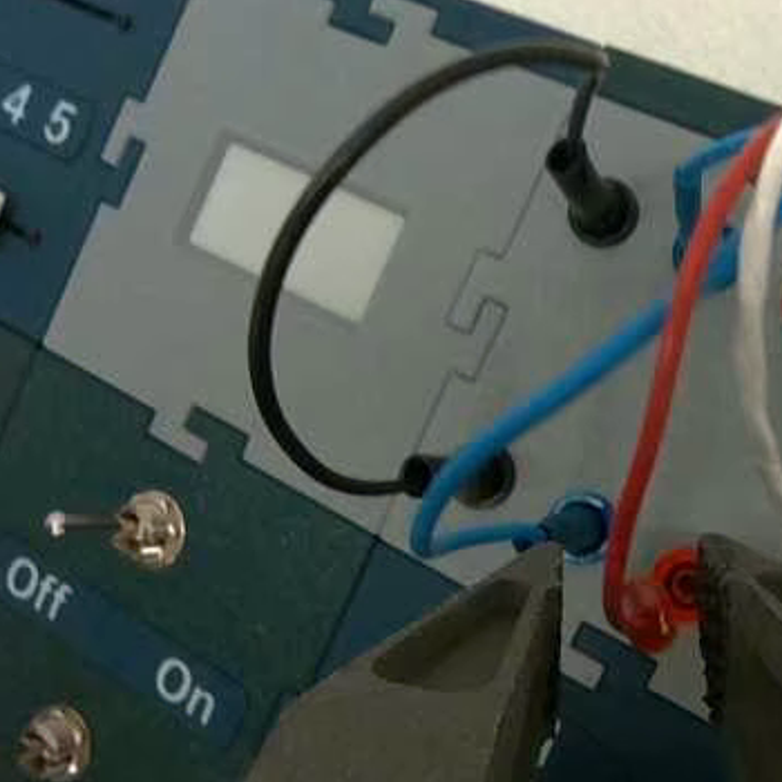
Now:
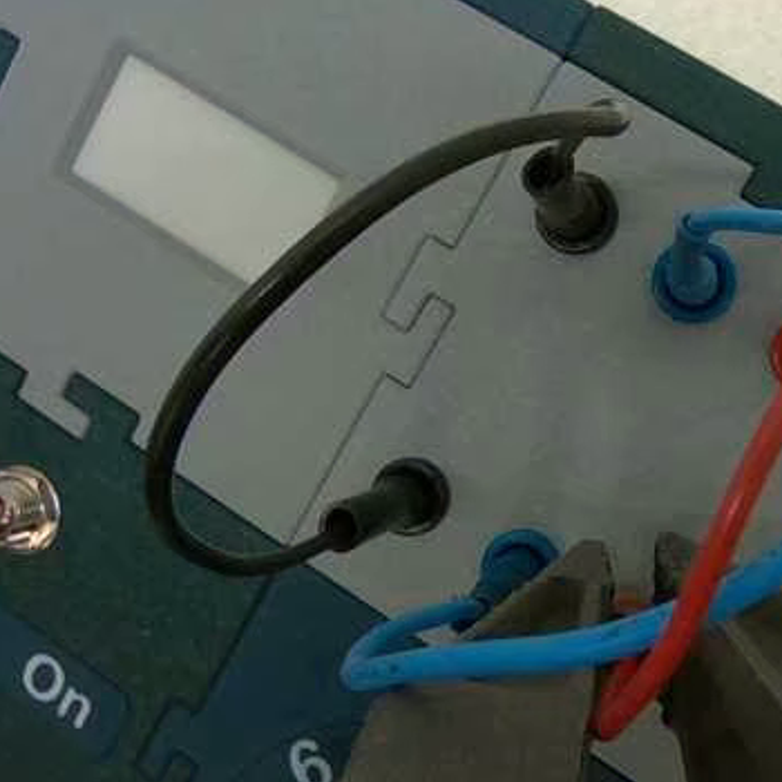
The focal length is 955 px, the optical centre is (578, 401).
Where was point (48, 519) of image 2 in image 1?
[174, 537]
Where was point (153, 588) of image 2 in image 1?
[265, 587]
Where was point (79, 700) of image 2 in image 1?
[204, 697]
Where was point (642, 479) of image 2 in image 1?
[683, 434]
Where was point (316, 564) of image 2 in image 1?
[405, 547]
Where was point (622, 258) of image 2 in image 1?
[645, 244]
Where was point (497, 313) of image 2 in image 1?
[544, 307]
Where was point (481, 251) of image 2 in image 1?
[526, 256]
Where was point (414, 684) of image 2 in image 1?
on the gripper
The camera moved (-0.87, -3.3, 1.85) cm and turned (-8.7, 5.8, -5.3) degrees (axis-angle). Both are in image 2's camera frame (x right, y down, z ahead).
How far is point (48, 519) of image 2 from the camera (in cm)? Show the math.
Match in image 1: (174, 537)
Lens distortion: small
Without the rotation = (174, 537) rotated by (8.7, -5.8, 5.3) degrees = (53, 350)
Shift in y = 350 - 519 = -169 px
Pixels from centre = 350 - 401 = -51 px
Depth = (focal length * move down - pixels from centre * move ahead) / shift = (955 * (-3.3) - (-51) * 1.85) / (-169) = (-3151.5 - (-94.35)) / (-169) = -3057.15 / (-169) = 18.1 cm
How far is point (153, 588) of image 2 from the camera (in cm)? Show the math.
Match in image 1: (265, 587)
Lens distortion: small
Without the rotation = (265, 587) rotated by (8.7, -5.8, 5.3) degrees = (150, 409)
Shift in y = 409 - 588 = -179 px
Pixels from centre = 409 - 401 = 8 px
Depth = (focal length * move down - pixels from centre * move ahead) / shift = (955 * (-3.3) - 8 * 1.85) / (-179) = (-3151.5 - 14.8) / (-179) = -3166.3 / (-179) = 17.7 cm
